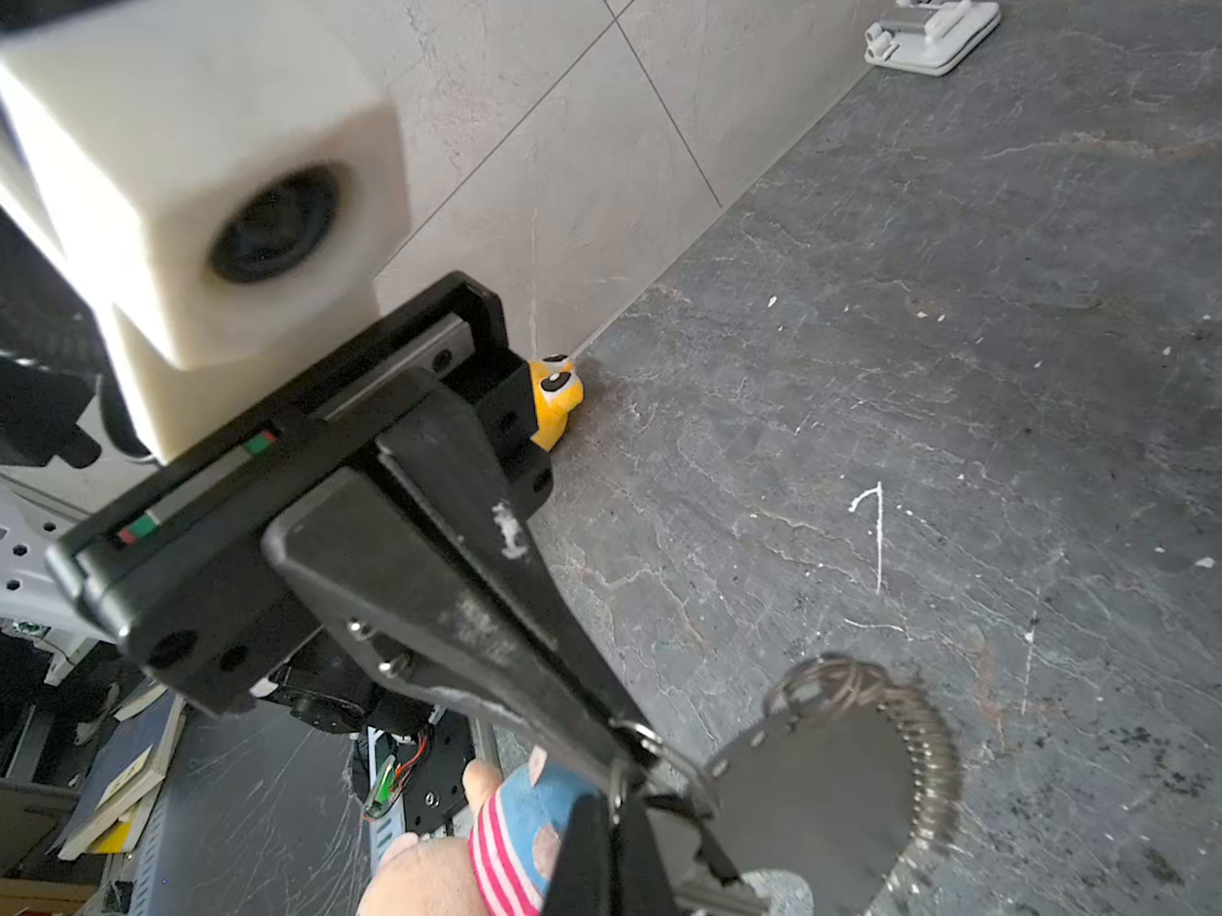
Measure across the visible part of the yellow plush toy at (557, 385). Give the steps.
Real size ≈ 7.3 cm
Opposite edges: (556, 356), (559, 438)
Size in the image = √((559 - 556)² + (438 - 356)²) = 82 px
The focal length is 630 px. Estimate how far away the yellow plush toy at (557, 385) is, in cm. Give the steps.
Depth = focal length · real size / size in the image = 630 · 7.3 / 82 = 56.1 cm
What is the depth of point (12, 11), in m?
0.054
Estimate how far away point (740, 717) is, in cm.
38.0
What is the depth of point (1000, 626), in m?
0.321
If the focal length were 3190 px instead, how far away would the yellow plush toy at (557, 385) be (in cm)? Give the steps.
Depth = focal length · real size / size in the image = 3190 · 7.3 / 82 = 284.0 cm
